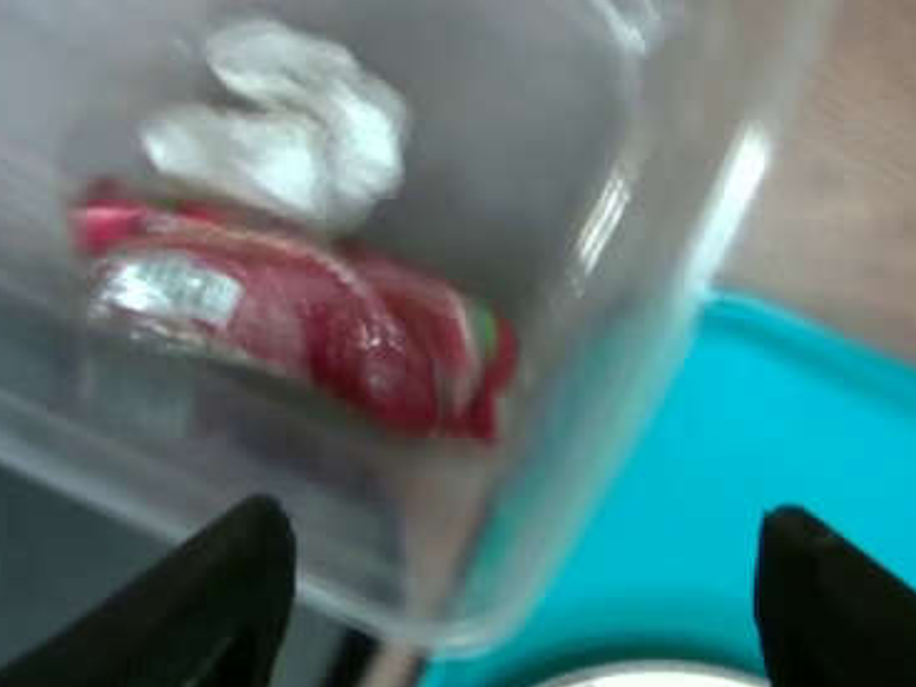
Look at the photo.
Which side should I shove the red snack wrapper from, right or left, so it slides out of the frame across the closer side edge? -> right
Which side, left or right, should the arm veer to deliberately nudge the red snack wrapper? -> left
